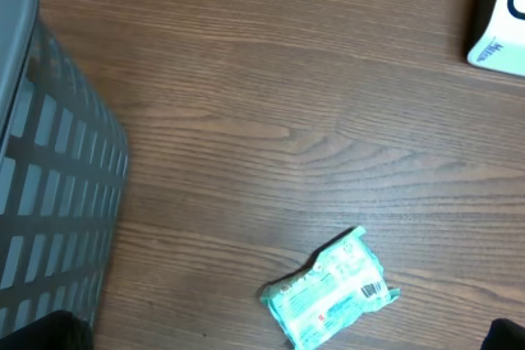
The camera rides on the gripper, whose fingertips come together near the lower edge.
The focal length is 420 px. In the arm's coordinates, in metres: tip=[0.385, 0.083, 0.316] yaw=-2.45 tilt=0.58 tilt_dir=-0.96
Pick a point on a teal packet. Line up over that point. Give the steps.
Teal packet: at (319, 299)
Going straight down, the gripper lands at: (266, 262)
Offset right in the image ≈ 0.049 m
Offset up in the image ≈ -0.033 m
Image right, in the arm's axes = (cos(yaw), sin(yaw)) = (cos(-2.45), sin(-2.45)) = (-0.770, -0.638)
Image up, in the arm's axes = (-sin(yaw), cos(yaw)) = (0.638, -0.770)
Move = offset right × image right + offset up × image up = 0.049 × (-0.770, -0.638) + (-0.033) × (0.638, -0.770) = (-0.059, -0.006) m
Goal = tip + move = (0.385, 0.083) + (-0.059, -0.006) = (0.326, 0.077) m
Distance to move = √((-0.059)² + (-0.006)²) = 0.059 m
Lined up before moving (within 0.02 m)? 0.059 ≥ 0.02, so no
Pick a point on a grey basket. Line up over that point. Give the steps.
Grey basket: at (23, 202)
Going straight down, the gripper lands at: (266, 262)
Offset right in the image ≈ -0.119 m
Offset up in the image ≈ 0.039 m
Image right, in the arm's axes = (cos(yaw), sin(yaw)) = (cos(-2.45), sin(-2.45)) = (-0.770, -0.638)
Image up, in the arm's axes = (-sin(yaw), cos(yaw)) = (0.638, -0.770)
Move = offset right × image right + offset up × image up = -0.119 × (-0.770, -0.638) + 0.039 × (0.638, -0.770) = (0.117, 0.046) m
Goal = tip + move = (0.385, 0.083) + (0.117, 0.046) = (0.502, 0.129) m
Distance to move = √(0.117² + 0.046²) = 0.126 m
Lined up before moving (within 0.02 m)? 0.126 ≥ 0.02, so no
